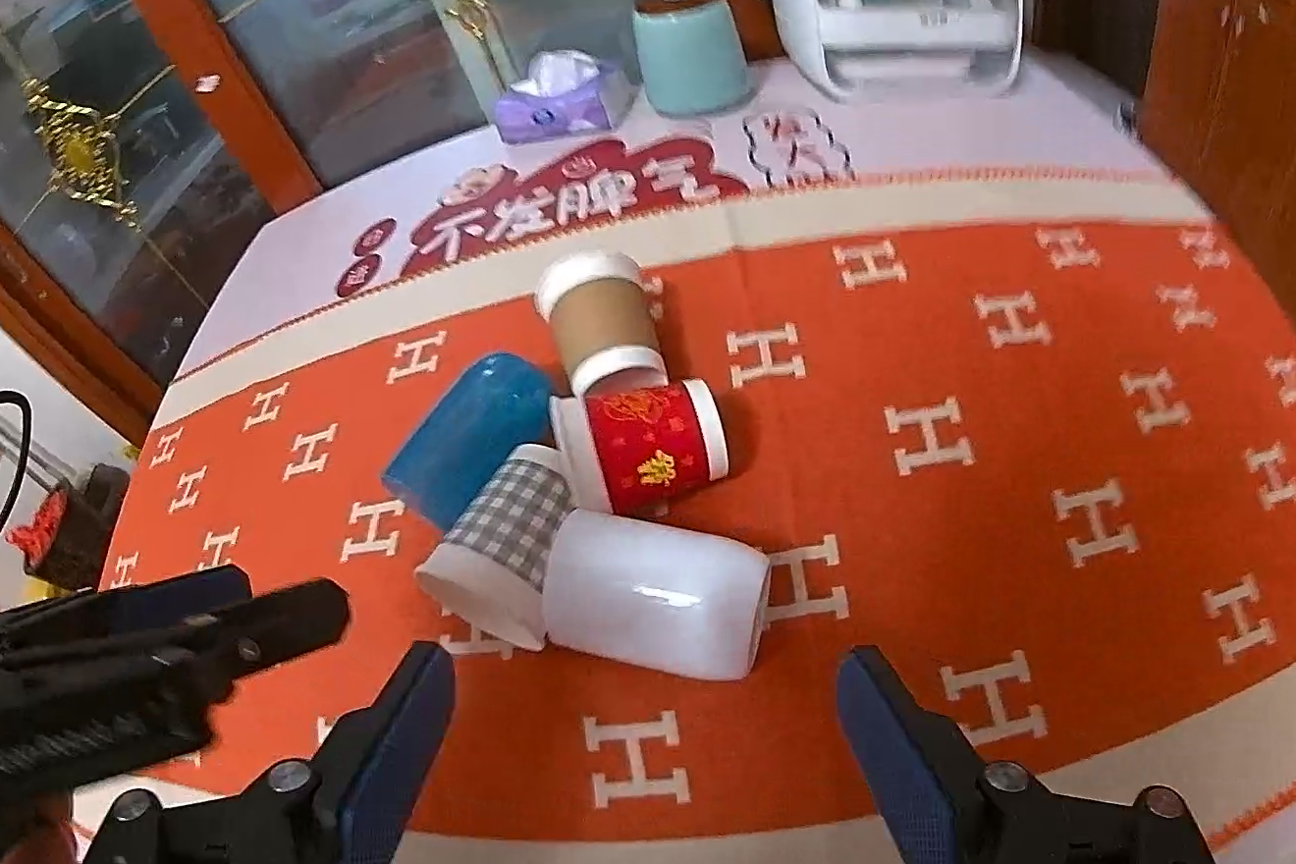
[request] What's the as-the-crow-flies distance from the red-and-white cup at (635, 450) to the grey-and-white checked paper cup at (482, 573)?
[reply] Around 0.094 meters, point to point.
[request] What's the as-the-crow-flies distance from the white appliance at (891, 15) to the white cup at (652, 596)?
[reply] Around 0.590 meters, point to point.
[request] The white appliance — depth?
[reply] I'd estimate 0.408 meters.
